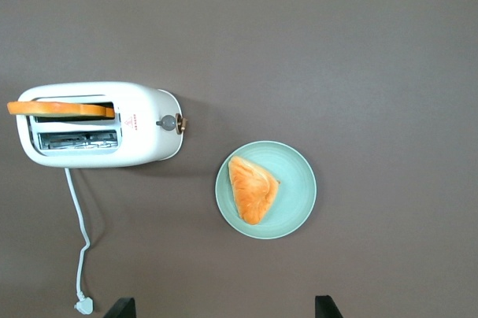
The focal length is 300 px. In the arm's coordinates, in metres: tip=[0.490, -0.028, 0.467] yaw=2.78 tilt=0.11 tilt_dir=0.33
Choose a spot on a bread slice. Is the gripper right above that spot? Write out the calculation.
Bread slice: at (255, 186)
Spot straight below the gripper: (262, 172)
Offset right in the picture ~ -0.013 m
Offset up in the picture ~ -0.025 m
Picture right, in the arm's axes = (cos(yaw), sin(yaw)) = (cos(2.78), sin(2.78)) = (-0.935, 0.354)
Picture up, in the arm's axes = (-sin(yaw), cos(yaw)) = (-0.354, -0.935)
Move = offset right * picture right + offset up * picture up = -0.013 * (-0.935, 0.354) + (-0.025) * (-0.354, -0.935) = (0.021, 0.019) m
New position = tip + move = (0.490, -0.028) + (0.021, 0.019) = (0.511, -0.009) m
Length of the move = sqrt(0.021**2 + 0.019**2) = 0.028 m
Lined up (within 0.02 m)? 0.028 >= 0.02, so no
